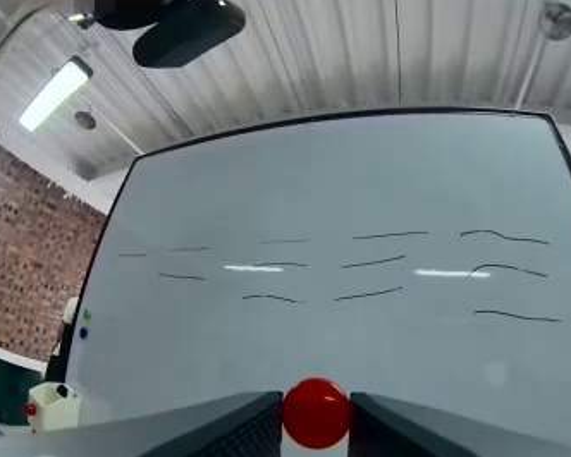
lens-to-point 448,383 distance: 0.275 m
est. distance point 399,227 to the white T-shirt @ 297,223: No white T-shirt in this image
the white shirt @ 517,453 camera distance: Not in view
